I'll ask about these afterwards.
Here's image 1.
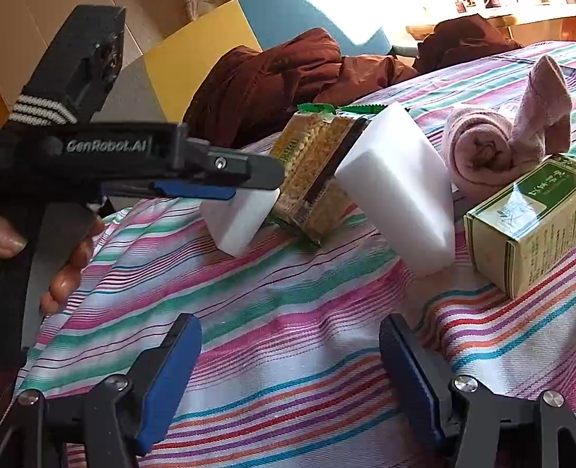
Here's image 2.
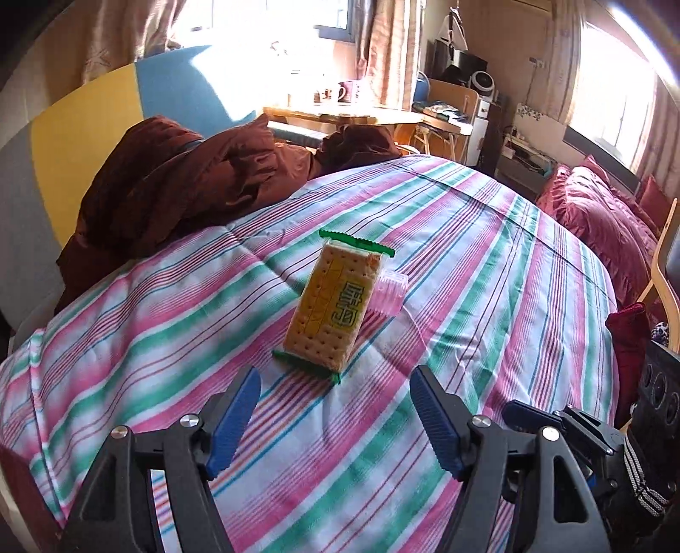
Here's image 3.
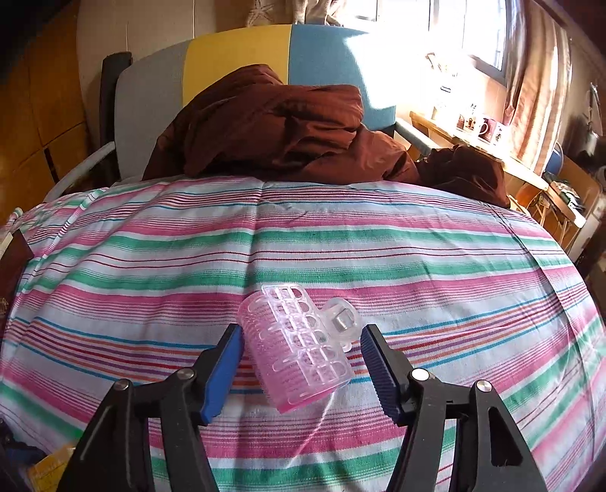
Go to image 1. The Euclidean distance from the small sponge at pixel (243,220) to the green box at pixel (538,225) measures 18 cm.
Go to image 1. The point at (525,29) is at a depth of 67 cm.
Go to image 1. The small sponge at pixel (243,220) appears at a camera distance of 22 cm.
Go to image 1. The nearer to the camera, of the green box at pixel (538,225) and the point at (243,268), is the green box at pixel (538,225).
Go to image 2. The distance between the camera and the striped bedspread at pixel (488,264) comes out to 28 cm.
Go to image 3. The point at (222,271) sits 17 cm from the camera.
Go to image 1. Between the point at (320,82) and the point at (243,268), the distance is 32 cm.
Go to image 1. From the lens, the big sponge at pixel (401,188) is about 11 cm away.
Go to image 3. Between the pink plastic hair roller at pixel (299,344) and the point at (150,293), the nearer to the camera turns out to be the pink plastic hair roller at pixel (299,344).
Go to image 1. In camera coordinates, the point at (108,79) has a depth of 17 cm.
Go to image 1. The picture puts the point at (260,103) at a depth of 41 cm.
